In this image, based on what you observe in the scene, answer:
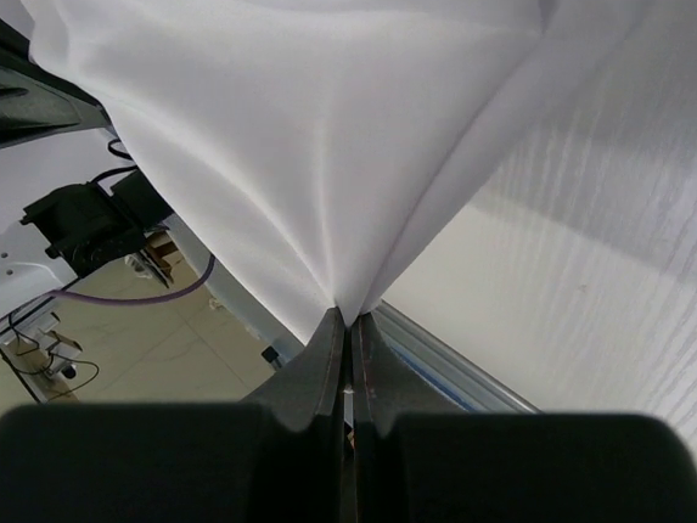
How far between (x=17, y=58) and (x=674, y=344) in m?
0.30

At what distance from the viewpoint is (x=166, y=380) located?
283.4 cm

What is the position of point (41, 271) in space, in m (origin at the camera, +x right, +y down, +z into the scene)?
(-0.308, 0.010, 0.475)

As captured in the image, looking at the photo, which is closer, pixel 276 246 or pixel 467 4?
pixel 467 4

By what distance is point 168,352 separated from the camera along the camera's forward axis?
2.95 m

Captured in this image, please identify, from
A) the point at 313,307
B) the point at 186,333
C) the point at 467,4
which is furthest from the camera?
the point at 186,333

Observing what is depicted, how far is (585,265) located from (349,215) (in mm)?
90

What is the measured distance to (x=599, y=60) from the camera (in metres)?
0.12

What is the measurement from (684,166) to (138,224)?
505mm

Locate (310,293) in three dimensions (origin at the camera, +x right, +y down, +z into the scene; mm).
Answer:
(-12, 11, 156)

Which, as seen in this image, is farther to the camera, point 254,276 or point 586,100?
point 254,276

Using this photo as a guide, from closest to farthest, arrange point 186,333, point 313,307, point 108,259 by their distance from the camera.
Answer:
point 313,307
point 108,259
point 186,333

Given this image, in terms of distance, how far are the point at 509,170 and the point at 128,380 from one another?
3.11m

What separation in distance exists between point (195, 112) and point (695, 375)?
20.4 cm

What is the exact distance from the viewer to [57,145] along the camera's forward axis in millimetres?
742

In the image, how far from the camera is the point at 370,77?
14.3 cm

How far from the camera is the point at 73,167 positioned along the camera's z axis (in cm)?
77.4

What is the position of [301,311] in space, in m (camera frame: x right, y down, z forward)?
(-0.016, 0.017, 0.159)

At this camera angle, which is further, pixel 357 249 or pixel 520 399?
pixel 520 399

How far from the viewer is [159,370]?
287.6 cm

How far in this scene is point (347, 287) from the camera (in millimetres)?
135

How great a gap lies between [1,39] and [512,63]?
0.23 meters

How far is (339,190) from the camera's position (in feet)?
0.48
